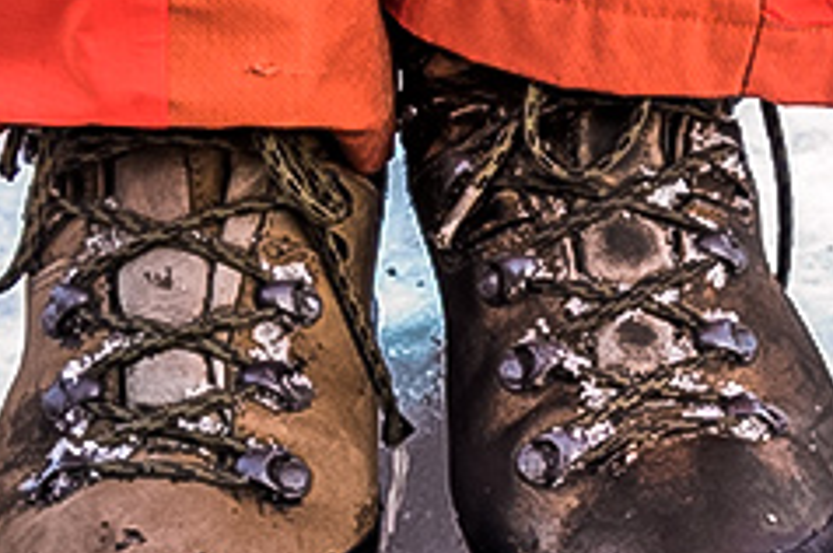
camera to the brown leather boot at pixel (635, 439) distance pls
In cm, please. Depth: 66.2 cm.
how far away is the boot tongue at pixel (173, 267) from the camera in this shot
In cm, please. 69.0 cm from the camera.
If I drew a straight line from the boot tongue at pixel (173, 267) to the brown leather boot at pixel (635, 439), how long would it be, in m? Estimated: 0.148 m.
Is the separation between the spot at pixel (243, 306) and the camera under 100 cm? Yes.
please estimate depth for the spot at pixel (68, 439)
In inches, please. It's roughly 26.5 in from the lens.
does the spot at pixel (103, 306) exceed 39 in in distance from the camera No.
